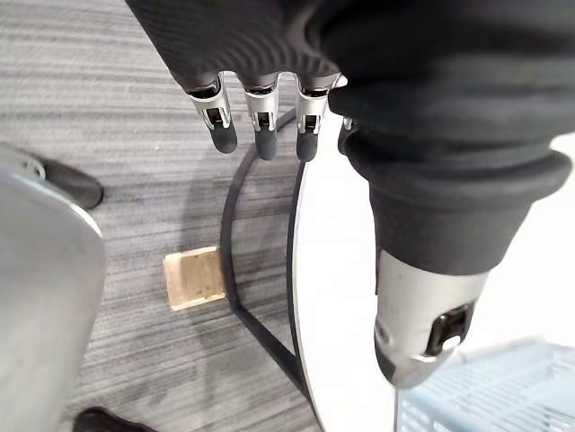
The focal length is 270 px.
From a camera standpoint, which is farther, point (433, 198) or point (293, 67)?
point (293, 67)

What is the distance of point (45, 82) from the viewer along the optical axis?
462 millimetres

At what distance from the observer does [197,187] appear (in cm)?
56.3

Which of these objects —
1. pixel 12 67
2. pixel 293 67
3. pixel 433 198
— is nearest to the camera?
pixel 433 198

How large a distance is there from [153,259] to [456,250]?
0.570 m

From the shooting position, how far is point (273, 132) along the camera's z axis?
18.2cm

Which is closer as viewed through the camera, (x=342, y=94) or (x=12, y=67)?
(x=342, y=94)

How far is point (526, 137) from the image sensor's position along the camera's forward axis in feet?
0.157

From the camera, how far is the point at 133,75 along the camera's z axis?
1.696ft

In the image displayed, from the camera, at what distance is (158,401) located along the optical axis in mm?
531

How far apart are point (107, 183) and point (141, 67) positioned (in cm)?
23.0

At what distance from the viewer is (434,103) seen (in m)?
0.046

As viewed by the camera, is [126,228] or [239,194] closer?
[126,228]

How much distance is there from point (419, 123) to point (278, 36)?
0.049 meters

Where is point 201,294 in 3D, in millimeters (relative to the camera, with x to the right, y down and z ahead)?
(-194, 147, 566)

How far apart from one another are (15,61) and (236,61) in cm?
61.4

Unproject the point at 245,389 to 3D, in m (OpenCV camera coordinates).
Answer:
(-0.107, 0.357, 0.591)

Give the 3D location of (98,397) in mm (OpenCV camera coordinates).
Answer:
(-361, 317, 497)

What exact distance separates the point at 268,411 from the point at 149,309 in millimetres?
346

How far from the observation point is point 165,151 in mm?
540

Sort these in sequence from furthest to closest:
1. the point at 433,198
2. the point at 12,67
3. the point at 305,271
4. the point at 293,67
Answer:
the point at 12,67 → the point at 305,271 → the point at 293,67 → the point at 433,198

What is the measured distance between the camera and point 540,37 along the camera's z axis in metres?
0.039
